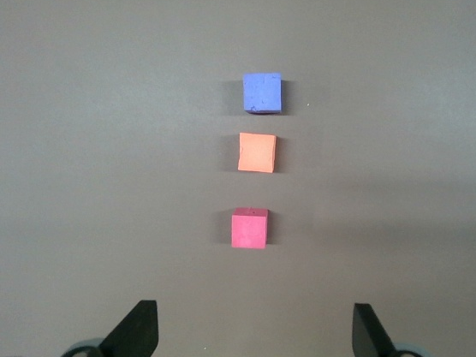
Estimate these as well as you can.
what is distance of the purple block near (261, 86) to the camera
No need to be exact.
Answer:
Close to 21 inches.
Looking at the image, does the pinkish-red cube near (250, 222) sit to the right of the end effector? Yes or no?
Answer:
No
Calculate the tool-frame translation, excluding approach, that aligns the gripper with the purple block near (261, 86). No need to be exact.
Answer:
You'd move 1 inch left and 8 inches up.
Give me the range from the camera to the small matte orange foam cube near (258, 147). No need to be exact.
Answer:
Estimated at 22 inches.
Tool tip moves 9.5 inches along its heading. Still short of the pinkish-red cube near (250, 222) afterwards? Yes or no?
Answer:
Yes
